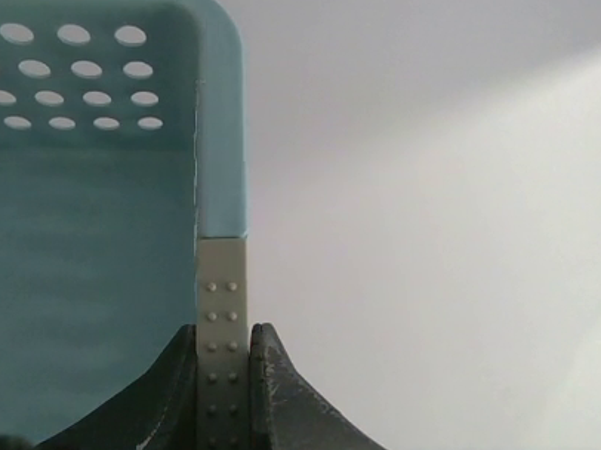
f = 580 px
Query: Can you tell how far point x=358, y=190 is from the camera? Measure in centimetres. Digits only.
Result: 64.7
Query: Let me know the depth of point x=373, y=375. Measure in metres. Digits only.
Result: 0.682
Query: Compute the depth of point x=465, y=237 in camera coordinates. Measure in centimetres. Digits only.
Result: 69.2
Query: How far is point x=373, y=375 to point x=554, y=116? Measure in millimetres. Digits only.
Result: 373
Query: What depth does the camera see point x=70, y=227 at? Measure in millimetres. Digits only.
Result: 205
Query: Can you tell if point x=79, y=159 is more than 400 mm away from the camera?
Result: No.
